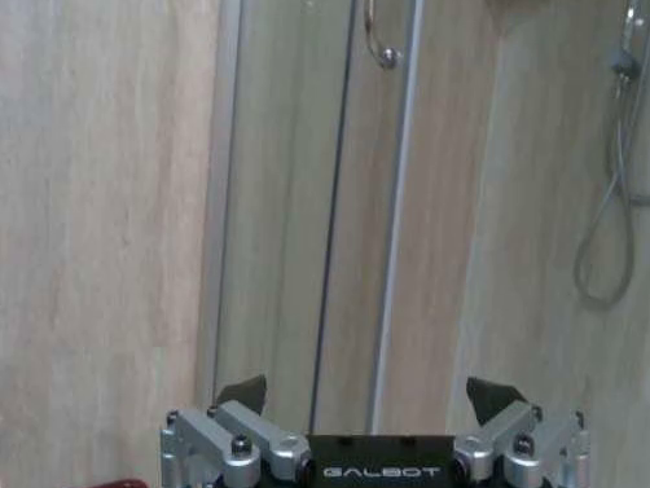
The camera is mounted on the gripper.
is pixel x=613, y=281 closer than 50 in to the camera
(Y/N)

Y

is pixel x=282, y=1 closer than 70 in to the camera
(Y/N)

Y

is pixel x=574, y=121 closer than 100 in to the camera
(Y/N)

Y

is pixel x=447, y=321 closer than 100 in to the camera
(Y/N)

Y

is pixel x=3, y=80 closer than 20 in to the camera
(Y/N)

N

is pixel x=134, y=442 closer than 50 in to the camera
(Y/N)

Y

